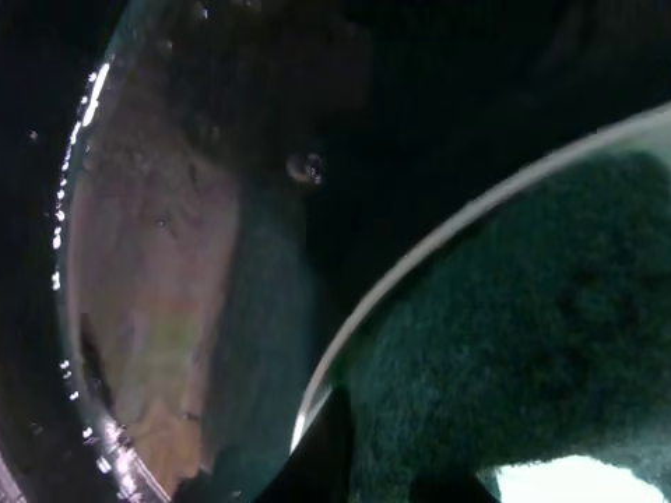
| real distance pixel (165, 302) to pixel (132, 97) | 3.9 centimeters |
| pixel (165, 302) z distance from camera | 9.3 centimeters |
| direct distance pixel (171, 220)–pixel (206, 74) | 2.6 centimeters |
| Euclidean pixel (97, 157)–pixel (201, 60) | 2.6 centimeters |
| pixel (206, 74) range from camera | 7.4 centimeters |
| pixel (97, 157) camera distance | 8.2 centimeters |
